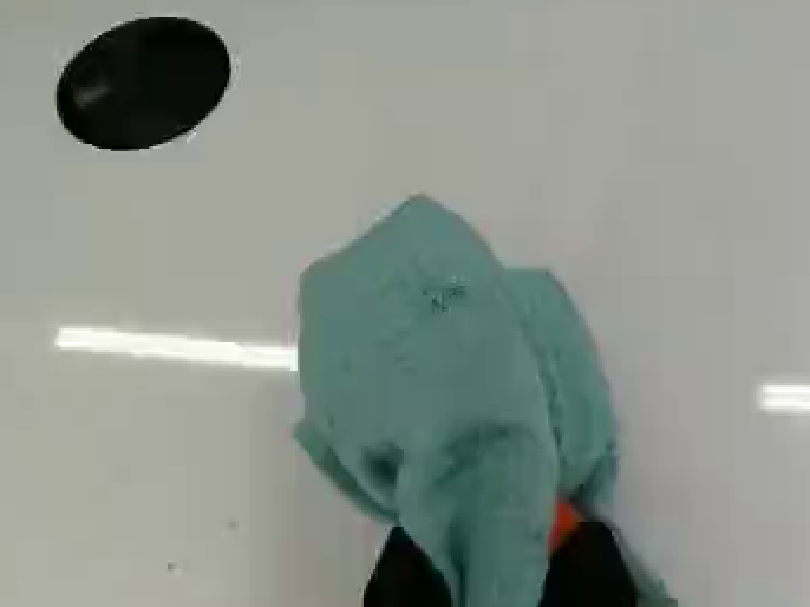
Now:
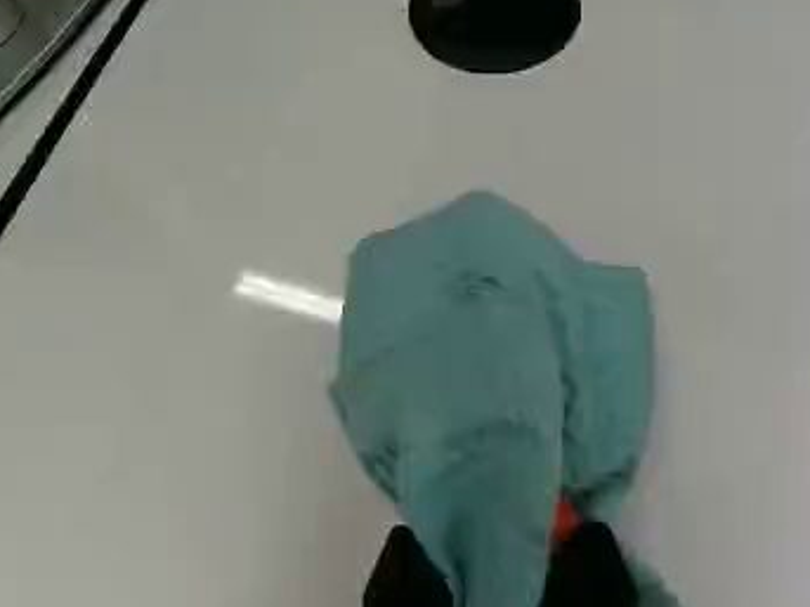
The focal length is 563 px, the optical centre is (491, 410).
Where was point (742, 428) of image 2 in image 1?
hidden
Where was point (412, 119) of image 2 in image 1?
[60, 208]
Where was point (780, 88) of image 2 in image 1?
[421, 116]
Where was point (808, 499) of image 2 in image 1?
hidden
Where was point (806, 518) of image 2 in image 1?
hidden
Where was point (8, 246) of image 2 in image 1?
out of view
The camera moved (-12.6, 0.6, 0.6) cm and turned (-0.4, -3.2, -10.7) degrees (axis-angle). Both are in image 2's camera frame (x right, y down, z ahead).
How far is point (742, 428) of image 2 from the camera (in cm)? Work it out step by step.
Same point in image 1: hidden, so can't triangulate
Depth by eye ≈ 21.0 cm
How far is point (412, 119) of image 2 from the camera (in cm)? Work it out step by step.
Same point in image 1: (60, 208)
Lens distortion: small
Corrected for the turn = (60, 208) rotated by (0.4, 3.2, 10.7) degrees = (150, 140)
Disparity in x = 150 − 412 = -262 px
Pixels from centre = 150 − 491 = -341 px
Depth = (focal length × move right − pixels from centre × move ahead) ÷ disparity = (563 × (-12.6) − (-341) × 0.6) ÷ (-262) = (-7093.8 − (-204.6)) ÷ (-262) = -6889.2 ÷ (-262) = 26.3 cm
